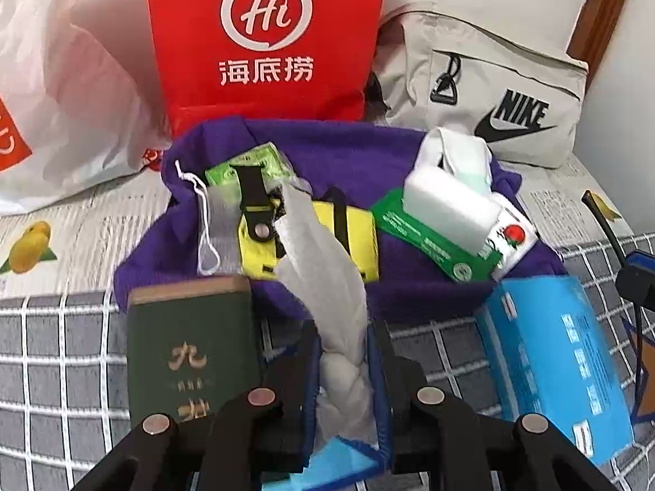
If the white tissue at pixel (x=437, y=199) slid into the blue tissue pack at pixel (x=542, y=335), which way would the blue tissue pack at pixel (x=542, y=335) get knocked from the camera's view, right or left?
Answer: Right
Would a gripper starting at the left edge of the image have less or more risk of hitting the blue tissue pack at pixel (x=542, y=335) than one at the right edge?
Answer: Less
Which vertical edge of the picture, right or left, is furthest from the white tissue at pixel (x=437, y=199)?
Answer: Left
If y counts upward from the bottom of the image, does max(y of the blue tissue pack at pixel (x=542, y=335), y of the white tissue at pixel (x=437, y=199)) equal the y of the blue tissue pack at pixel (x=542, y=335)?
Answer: No
